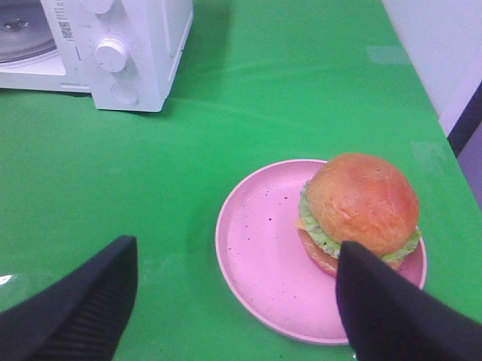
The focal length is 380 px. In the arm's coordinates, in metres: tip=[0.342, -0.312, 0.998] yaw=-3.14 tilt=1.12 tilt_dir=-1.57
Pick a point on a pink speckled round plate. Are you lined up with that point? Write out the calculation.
Pink speckled round plate: at (271, 263)
Spot straight below the gripper: below the picture
Error right in the picture ≈ 0.040 m
Error up in the picture ≈ 0.136 m
Picture right, in the arm's axes = (cos(yaw), sin(yaw)) = (cos(-3.14), sin(-3.14)) = (-1.000, -0.002)
Picture up, in the arm's axes = (-sin(yaw), cos(yaw)) = (0.002, -1.000)
Move = error right × picture right + error up × picture up = 0.040 × (-1.000, -0.002) + 0.136 × (0.002, -1.000) = (-0.040, -0.136) m
New position = tip + move = (0.342, -0.312) + (-0.040, -0.136) = (0.302, -0.448) m
Distance to move = √((-0.040)² + (-0.136)²) = 0.142 m
Lined up (within 0.02 m)? 0.142 ≥ 0.02, so no
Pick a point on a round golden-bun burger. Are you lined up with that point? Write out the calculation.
Round golden-bun burger: at (361, 213)
Spot straight below the gripper: below the picture
Error right in the picture ≈ 0.108 m
Error up in the picture ≈ 0.132 m
Picture right, in the arm's axes = (cos(yaw), sin(yaw)) = (cos(-3.14), sin(-3.14)) = (-1.000, -0.002)
Picture up, in the arm's axes = (-sin(yaw), cos(yaw)) = (0.002, -1.000)
Move = error right × picture right + error up × picture up = 0.108 × (-1.000, -0.002) + 0.132 × (0.002, -1.000) = (-0.108, -0.132) m
New position = tip + move = (0.342, -0.312) + (-0.108, -0.132) = (0.234, -0.444) m
Distance to move = √((-0.108)² + (-0.132)²) = 0.171 m
Lined up (within 0.02 m)? 0.171 ≥ 0.02, so no
